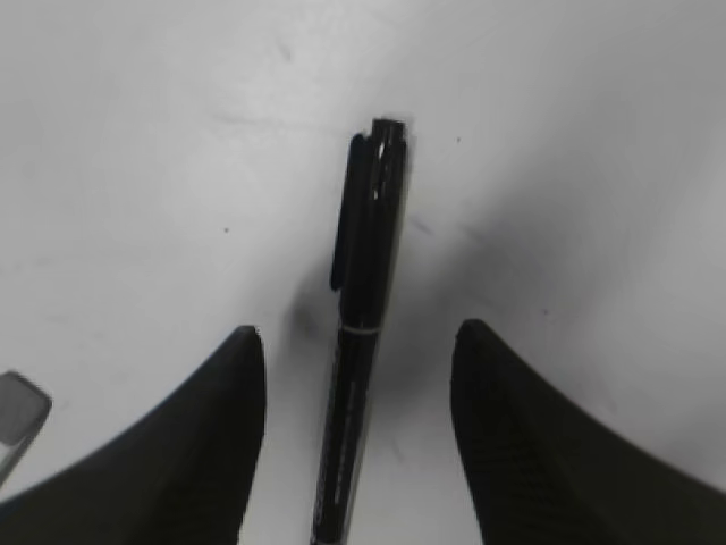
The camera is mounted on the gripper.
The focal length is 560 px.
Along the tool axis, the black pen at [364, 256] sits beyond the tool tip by 9 millimetres.
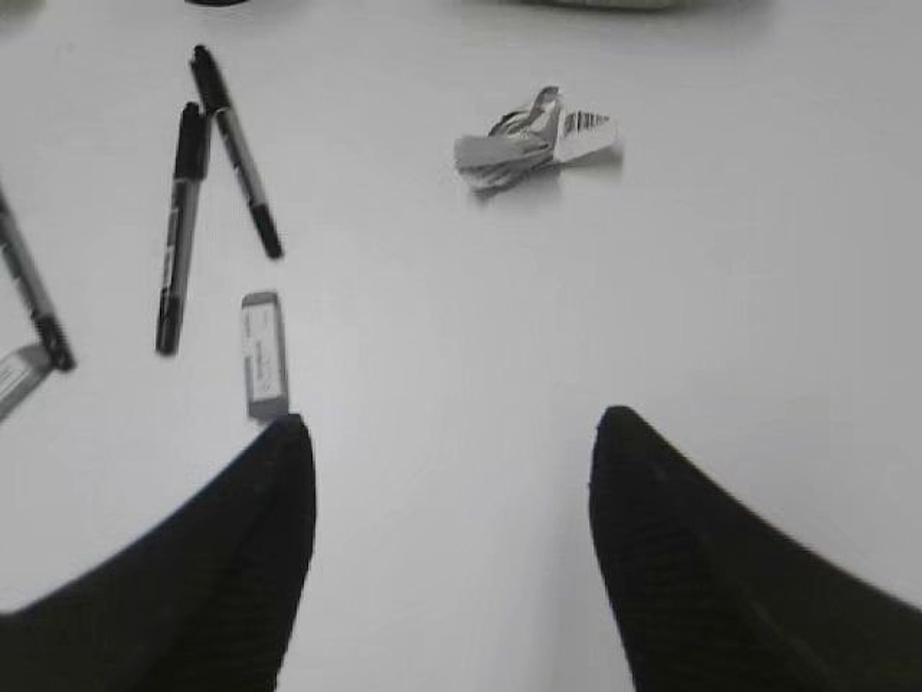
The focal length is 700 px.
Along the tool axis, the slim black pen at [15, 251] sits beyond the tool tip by 229 millimetres.
